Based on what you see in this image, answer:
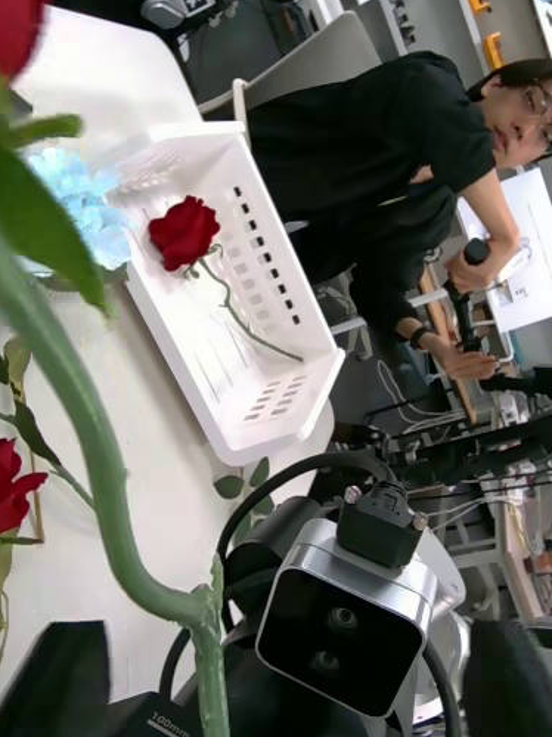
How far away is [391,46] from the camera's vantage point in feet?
14.591

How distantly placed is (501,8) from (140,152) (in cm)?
475.3

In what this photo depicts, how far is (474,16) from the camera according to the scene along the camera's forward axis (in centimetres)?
422.9

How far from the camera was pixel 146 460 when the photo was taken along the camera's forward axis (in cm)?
58.0

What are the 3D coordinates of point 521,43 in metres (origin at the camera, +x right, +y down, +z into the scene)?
(1.868, -2.475, 4.247)

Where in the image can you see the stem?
[70, 395]

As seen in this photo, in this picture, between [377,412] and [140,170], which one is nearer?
[140,170]

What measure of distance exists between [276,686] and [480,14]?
5141mm

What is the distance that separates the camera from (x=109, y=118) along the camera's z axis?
70.0 cm

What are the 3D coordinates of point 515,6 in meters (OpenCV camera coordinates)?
(1.790, -2.707, 4.158)

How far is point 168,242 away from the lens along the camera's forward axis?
681mm

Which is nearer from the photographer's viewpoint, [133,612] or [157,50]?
[133,612]

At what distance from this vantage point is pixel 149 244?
686mm

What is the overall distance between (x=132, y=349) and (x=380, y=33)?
4.721 meters

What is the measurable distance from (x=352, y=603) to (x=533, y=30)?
5.183m

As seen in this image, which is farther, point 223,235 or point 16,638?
point 223,235

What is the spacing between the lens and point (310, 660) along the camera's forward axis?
16.1 cm

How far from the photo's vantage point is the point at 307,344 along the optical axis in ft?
2.845
